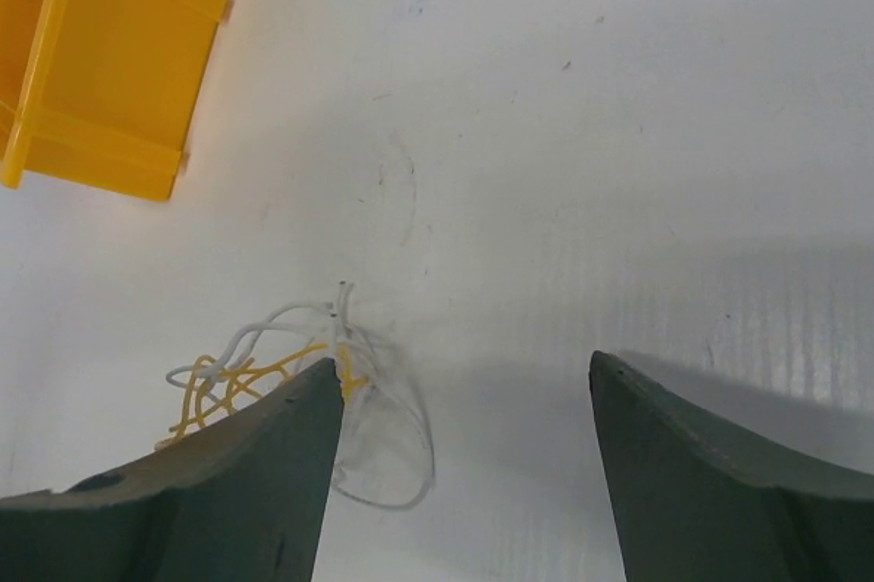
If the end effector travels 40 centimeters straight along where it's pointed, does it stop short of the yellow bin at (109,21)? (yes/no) no
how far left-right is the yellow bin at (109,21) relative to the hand left by 17.6 centimeters
